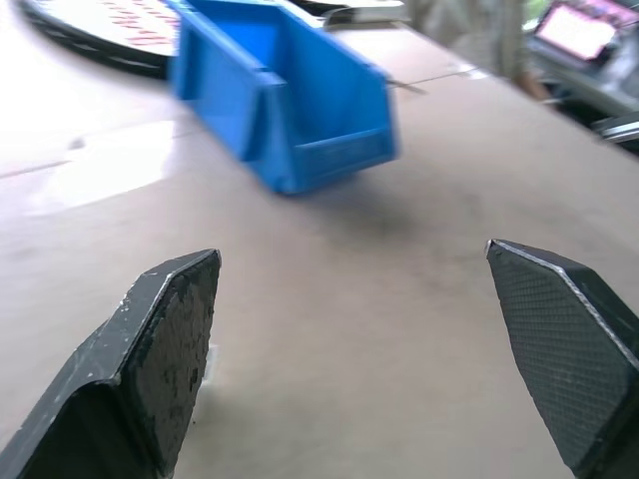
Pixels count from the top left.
> Of the two, the surface at 473,217 and the surface at 518,38, which is closest to the camera?
I'd say the surface at 473,217.
> Estimate the distance that separates the surface at 108,16 and the surface at 188,330.
Best guess: 35.0cm.
> Depth estimate for the surface at 108,16, please.
I'd say 32.2cm.
> For this image, is the camera closer to the surface at 34,195 or not, when compared with the surface at 169,91? Write 1 for yes and 0 for no.
1
> For this image, determine the depth of the surface at 333,160.
Somewhere near 25.4cm.
> So how far away from us is the surface at 188,330 in this picture?
The camera is 7.8cm from the surface at 188,330.
> I'm wondering how far the surface at 34,195 is from the surface at 473,217.
roughly 31.3cm
